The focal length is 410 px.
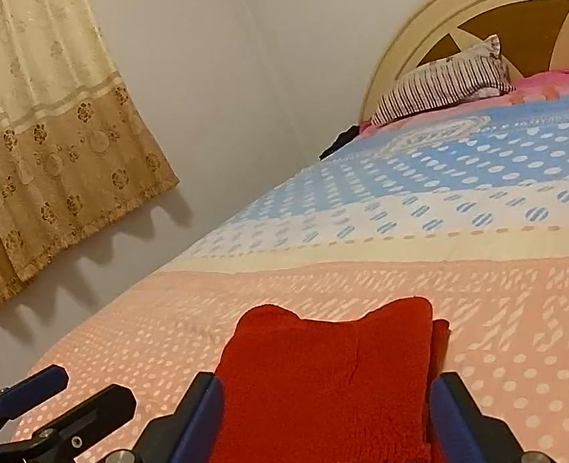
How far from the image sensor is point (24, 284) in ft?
4.46

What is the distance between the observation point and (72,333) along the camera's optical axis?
0.80m

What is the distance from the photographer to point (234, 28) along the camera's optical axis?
226.3cm

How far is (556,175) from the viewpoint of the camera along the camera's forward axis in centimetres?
52.6

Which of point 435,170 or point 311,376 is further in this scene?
point 435,170

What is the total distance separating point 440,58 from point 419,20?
0.710 feet

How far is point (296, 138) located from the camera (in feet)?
8.32

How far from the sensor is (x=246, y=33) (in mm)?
2326

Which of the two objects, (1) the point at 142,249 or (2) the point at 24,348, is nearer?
(2) the point at 24,348

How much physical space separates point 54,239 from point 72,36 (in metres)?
0.93

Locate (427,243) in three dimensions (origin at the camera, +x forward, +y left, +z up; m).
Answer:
(0.499, -0.181, -0.014)

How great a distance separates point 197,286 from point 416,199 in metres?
0.40

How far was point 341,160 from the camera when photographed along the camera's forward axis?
49.76 inches

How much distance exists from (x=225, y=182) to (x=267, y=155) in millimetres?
349

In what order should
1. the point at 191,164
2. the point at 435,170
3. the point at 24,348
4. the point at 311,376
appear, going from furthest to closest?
the point at 191,164
the point at 24,348
the point at 435,170
the point at 311,376

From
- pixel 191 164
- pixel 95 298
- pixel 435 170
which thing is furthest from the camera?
pixel 191 164

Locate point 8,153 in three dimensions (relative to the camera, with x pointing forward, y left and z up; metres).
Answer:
(1.338, 1.100, 0.336)

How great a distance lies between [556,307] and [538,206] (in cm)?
21.0

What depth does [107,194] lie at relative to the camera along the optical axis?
165.8 centimetres

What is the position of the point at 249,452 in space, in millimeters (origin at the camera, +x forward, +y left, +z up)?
(234, 25, -139)

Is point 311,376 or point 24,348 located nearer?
point 311,376

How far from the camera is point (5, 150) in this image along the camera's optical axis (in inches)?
52.39

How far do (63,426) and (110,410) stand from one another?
0.03m
